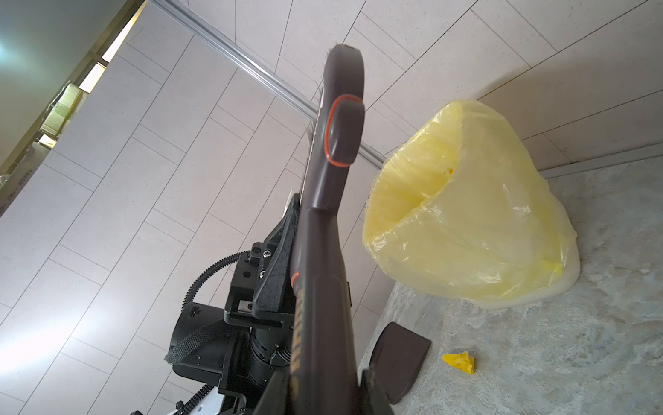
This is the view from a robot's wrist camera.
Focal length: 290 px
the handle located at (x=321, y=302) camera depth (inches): 3.8
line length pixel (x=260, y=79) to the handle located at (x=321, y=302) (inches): 32.9
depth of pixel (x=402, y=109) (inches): 26.9
